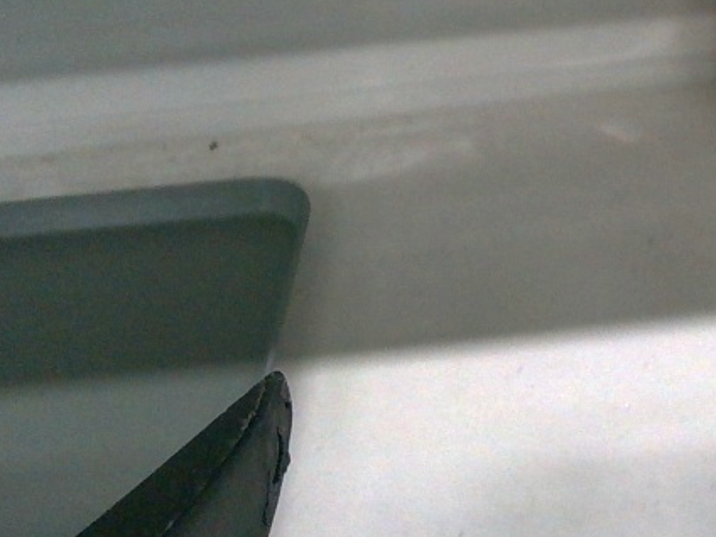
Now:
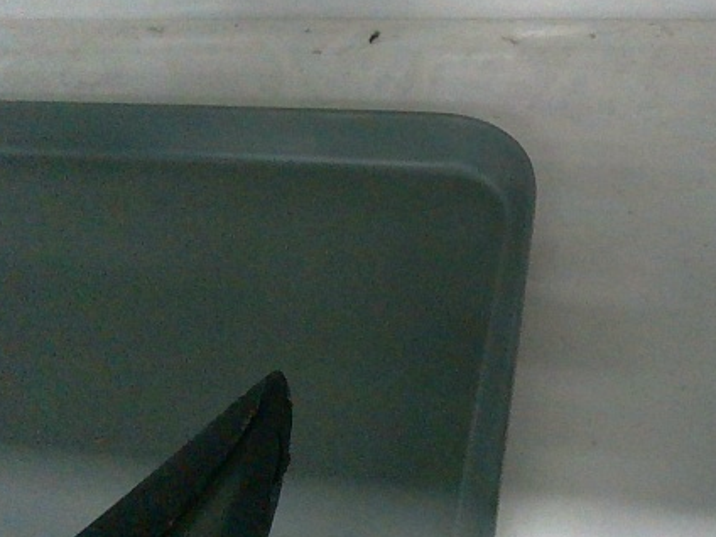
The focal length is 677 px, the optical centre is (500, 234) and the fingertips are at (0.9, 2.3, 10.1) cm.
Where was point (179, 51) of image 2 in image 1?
[67, 171]
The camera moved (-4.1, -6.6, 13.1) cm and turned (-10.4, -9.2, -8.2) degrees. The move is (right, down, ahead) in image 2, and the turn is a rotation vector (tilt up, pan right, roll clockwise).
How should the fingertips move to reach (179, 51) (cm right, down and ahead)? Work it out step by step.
Same point in image 1: (67, 171)
Lens distortion: small
Corrected for the turn = (67, 171) rotated by (10.4, 9.2, 8.2) degrees = (214, 2)
Parallax in y = 2 - 51 = -49 px
Pixels from centre = 2 - 234 = -232 px
Depth = (focal length * move down - pixels from centre * move ahead) / parallax = (677 * (-6.6) - (-232) * 13.1) / (-49) = (-4468.2 - (-3039.2)) / (-49) = -1429 / (-49) = 29.2 cm
Right of the camera = (x - centre x) * depth / focal length = (179 - 500) * 29.2 / 677 = -13.8 cm
Down from the camera = (y - centre y) * depth / focal length = (51 - 234) * 29.2 / 677 = -7.9 cm
Offset = (right, down, depth) - fingertips = (-13.8, -7.9, 29.2) - (0.9, 2.3, 10.1) = (-14.7, -10.2, 19.1) cm
Between the fingers? no
